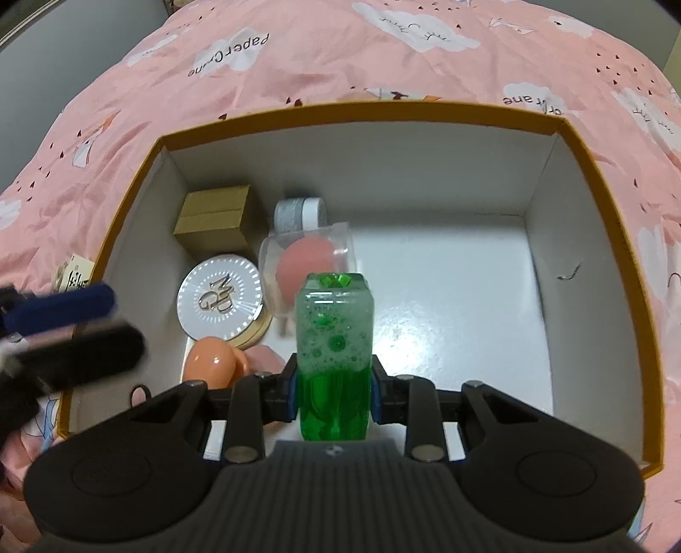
Prompt: Of the two, the round silver compact at <221, 298> and the green bottle at <334, 345>, which one is farther back?
Response: the round silver compact

Prompt: i need the depth for the spot at pixel <276, 161>
Response: about 8.5 in

Prompt: What's the distance between the box at <602, 191> and the small glitter jar at <298, 215>?
Response: about 8.2 in

Prompt: Which sits closer to the camera, the brown carton at <213, 223> or the pink pump bottle at <221, 362>, in this frame?
Response: the pink pump bottle

Prompt: Depth ordering question: the small glitter jar at <298, 215> in front of the spot at pixel <194, 377> relative to the camera?
Response: no

Prompt: Depth order question: does the box at <602, 191> come after the spot at pixel <428, 71> going away from the camera?
Response: no

Prompt: The pink pump bottle at <221, 362> is how far from the brown carton at <213, 223>?
Response: about 4.8 in

Prompt: how far away is the spot at pixel <432, 175> from the camera in this shot
Response: about 8.7 in

